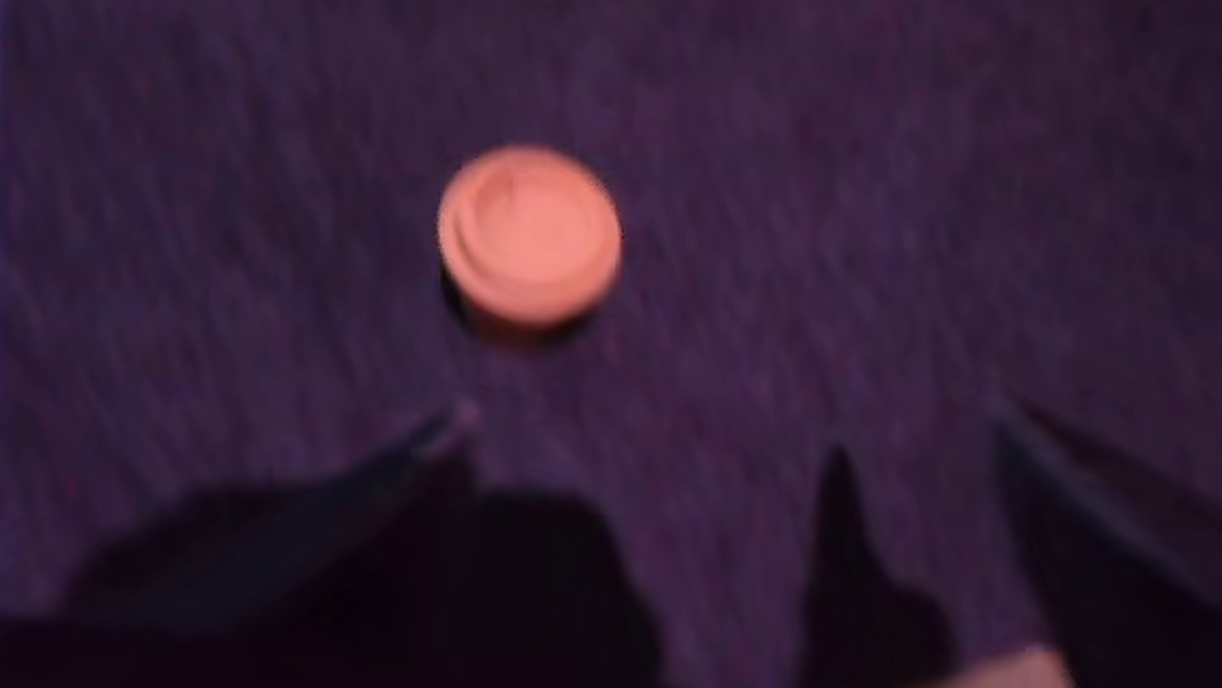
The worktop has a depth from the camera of 26.5 centimetres.
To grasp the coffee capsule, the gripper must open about 3.0 centimetres.
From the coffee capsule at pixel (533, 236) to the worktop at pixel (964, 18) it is 15.7 centimetres.
